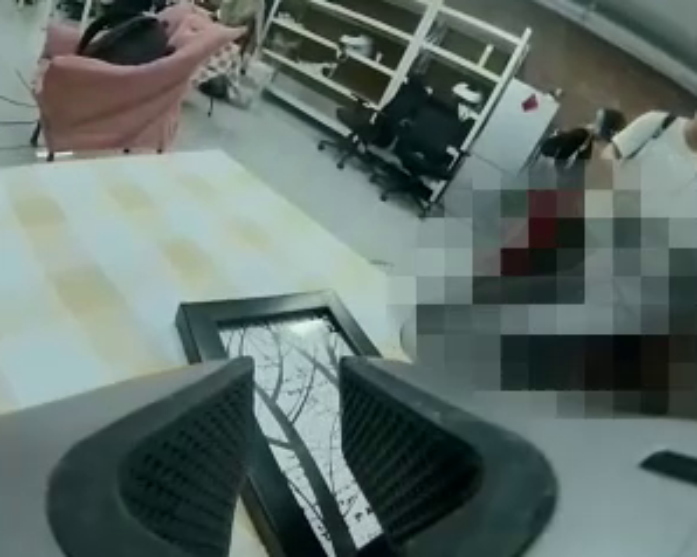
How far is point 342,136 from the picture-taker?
3951 millimetres

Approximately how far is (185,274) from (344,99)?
13.937 feet

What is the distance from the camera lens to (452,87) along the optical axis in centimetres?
342.8

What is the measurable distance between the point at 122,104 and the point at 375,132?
8.888 feet

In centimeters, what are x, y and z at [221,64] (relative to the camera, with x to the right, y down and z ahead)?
(-98.5, -167.0, 231.7)

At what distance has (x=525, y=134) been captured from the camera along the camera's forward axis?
10.705 ft

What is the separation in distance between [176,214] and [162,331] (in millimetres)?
111

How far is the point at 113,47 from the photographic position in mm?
945

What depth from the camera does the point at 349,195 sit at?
2858 mm

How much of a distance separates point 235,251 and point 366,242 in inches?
85.08

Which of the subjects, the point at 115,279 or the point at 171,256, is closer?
the point at 115,279

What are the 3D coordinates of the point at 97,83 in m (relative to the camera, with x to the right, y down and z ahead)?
(-0.820, -0.612, 0.854)

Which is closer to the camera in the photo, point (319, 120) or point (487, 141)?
point (487, 141)

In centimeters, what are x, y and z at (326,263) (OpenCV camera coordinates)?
(-1.9, -1.3, 31.2)

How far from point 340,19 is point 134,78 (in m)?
3.599

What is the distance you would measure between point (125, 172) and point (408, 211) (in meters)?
3.140

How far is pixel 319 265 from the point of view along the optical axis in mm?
305

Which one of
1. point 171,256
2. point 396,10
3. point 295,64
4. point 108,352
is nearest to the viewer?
point 108,352

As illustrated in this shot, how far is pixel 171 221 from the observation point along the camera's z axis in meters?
0.243

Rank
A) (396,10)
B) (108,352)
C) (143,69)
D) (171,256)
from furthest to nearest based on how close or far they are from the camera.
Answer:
(396,10)
(143,69)
(171,256)
(108,352)

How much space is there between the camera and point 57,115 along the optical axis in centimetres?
86.7

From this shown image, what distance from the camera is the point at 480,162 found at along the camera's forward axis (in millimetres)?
3515

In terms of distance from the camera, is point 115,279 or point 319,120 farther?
point 319,120
